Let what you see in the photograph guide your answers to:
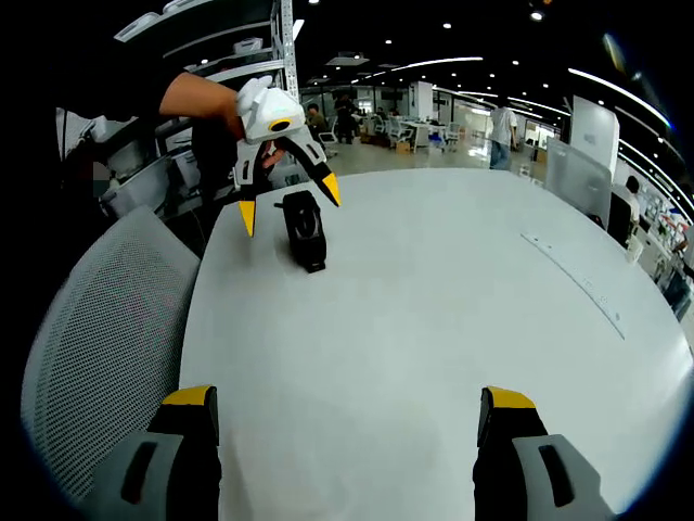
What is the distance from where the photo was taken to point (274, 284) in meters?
0.277

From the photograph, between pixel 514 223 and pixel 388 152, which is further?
pixel 388 152

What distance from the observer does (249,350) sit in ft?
0.685

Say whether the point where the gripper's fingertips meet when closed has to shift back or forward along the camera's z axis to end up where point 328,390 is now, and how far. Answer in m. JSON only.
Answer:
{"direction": "forward", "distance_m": 0.050}

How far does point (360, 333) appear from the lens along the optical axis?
0.707 feet

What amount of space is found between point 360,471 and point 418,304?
6.80 inches

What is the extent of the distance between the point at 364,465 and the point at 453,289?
206 millimetres

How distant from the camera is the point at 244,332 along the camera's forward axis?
0.739 feet

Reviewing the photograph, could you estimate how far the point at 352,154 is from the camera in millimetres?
3637

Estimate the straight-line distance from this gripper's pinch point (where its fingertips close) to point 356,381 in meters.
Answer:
0.060

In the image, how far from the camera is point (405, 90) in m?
4.243

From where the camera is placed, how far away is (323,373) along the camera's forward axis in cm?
18.7

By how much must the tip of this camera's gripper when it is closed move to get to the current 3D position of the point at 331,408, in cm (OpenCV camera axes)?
(-1.9, 4.5, 3.7)

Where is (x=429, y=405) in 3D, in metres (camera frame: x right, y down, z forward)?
(0.064, 0.105, 0.157)

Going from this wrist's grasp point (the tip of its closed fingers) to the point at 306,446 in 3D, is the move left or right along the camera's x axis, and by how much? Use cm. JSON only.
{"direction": "left", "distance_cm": 3.8}

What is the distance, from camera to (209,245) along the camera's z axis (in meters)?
0.374

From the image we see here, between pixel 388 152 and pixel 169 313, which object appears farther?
pixel 388 152

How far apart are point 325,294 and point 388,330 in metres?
0.083

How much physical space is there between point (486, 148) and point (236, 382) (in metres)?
5.638

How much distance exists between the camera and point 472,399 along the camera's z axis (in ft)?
0.505

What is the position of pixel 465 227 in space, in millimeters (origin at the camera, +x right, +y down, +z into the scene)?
(199, -84, 355)

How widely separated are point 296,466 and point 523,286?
0.322 metres

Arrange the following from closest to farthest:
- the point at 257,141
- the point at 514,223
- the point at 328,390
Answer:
the point at 328,390 → the point at 257,141 → the point at 514,223

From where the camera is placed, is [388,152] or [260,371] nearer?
[260,371]

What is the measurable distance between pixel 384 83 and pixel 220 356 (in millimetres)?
6410

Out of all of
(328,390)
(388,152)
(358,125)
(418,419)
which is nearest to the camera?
(418,419)

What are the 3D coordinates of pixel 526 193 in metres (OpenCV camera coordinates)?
(0.535, -0.250, 0.513)
